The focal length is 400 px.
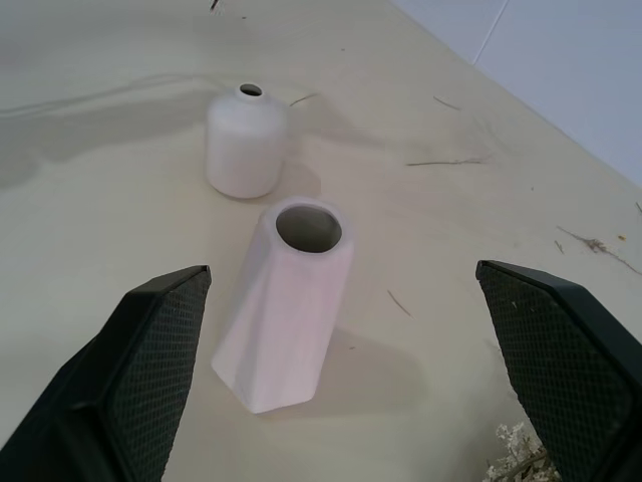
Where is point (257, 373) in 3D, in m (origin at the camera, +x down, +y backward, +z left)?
(0.077, -0.230, 0.034)

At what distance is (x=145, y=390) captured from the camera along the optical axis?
2.59 inches

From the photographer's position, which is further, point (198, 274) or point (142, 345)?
point (198, 274)

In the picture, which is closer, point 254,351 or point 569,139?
point 254,351

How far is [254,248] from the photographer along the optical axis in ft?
0.622

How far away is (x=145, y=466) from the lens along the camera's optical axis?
0.065m

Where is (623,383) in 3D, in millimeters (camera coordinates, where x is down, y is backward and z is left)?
(21, -58, -46)

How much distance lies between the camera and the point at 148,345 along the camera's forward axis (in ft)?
0.221

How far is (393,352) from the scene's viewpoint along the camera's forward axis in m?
0.305

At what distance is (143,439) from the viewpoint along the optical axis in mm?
65

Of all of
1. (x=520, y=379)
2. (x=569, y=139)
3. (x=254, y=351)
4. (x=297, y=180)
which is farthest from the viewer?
(x=569, y=139)

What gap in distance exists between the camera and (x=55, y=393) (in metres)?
0.058

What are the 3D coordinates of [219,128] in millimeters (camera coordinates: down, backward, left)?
(-91, -323, 78)

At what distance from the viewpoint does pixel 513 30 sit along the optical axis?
0.662 metres

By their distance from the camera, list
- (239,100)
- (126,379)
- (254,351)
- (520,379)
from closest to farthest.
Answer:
(126,379) → (520,379) → (254,351) → (239,100)

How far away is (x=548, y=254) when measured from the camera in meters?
0.421

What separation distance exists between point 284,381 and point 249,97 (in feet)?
0.717

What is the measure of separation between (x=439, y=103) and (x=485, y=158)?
0.125 m

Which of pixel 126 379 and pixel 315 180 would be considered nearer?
pixel 126 379

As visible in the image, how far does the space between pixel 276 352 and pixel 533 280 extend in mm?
158
